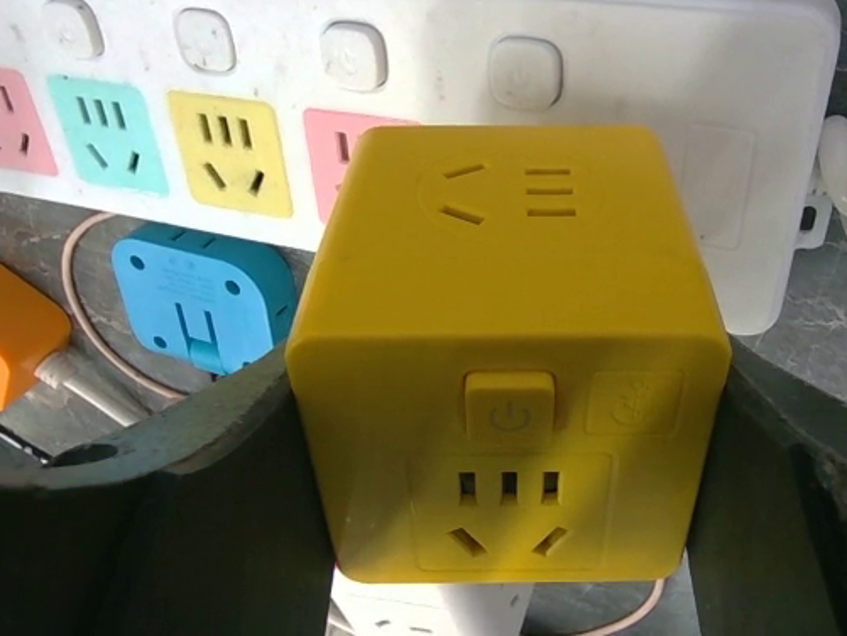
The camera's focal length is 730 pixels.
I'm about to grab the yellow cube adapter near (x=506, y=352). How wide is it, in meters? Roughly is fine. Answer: The real width of the yellow cube adapter near (x=506, y=352) is roughly 0.06 m.
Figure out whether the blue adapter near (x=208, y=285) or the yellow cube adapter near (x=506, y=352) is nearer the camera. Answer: For the yellow cube adapter near (x=506, y=352) versus the blue adapter near (x=208, y=285), closer to the camera is the yellow cube adapter.
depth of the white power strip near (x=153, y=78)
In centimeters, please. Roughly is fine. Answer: From where the picture was taken, the white power strip near (x=153, y=78) is about 19 cm away.
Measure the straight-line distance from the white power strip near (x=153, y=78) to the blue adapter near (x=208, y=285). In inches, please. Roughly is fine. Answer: Straight-line distance, the white power strip near (x=153, y=78) to the blue adapter near (x=208, y=285): 3 in.
